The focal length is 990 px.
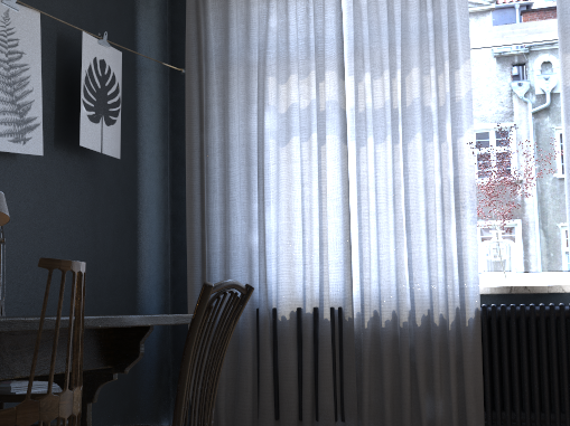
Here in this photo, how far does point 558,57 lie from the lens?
212 inches

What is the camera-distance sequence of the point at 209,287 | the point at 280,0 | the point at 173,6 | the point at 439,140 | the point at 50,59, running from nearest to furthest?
the point at 209,287
the point at 50,59
the point at 439,140
the point at 280,0
the point at 173,6

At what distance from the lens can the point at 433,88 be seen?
5189 millimetres

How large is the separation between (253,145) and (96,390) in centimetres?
264

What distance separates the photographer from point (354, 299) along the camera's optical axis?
206 inches

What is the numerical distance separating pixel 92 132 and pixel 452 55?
1.88 meters

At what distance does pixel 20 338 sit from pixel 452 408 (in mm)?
2885

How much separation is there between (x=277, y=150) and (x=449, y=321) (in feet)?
4.32

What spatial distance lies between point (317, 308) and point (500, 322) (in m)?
0.94

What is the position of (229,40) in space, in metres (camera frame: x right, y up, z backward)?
(-0.32, 0.98, -5.64)

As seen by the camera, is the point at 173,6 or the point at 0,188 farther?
the point at 173,6

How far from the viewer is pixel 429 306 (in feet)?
16.8

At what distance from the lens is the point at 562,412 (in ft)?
16.2

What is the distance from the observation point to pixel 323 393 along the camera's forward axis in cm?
522

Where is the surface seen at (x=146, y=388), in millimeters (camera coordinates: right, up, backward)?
(-764, -966, -5445)

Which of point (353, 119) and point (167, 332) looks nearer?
point (353, 119)

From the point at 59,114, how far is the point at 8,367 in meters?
2.37

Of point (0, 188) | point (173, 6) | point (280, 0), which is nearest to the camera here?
point (0, 188)

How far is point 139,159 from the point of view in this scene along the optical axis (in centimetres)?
550

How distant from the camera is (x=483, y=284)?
5.25m

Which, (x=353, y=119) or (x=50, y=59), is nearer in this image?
(x=50, y=59)

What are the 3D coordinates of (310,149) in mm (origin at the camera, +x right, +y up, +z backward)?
(139, 348, -5421)

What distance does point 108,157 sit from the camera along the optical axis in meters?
5.16
